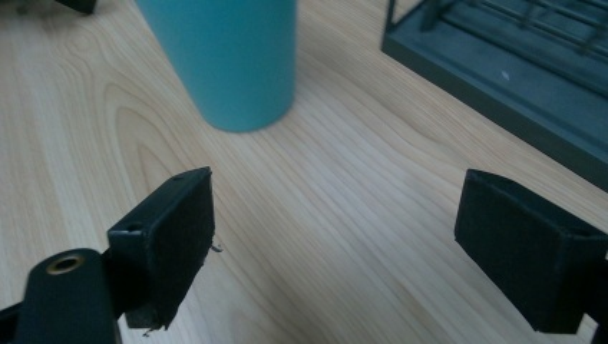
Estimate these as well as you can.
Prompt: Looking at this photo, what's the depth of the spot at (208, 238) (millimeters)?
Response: 86 millimetres

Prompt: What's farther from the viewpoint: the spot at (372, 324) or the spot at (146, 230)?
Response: the spot at (372, 324)

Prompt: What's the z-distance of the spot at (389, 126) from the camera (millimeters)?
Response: 175 millimetres

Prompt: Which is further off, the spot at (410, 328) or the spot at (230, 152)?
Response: the spot at (230, 152)

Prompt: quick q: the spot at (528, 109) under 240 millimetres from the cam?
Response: yep

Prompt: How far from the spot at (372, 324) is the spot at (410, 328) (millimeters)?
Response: 14 millimetres

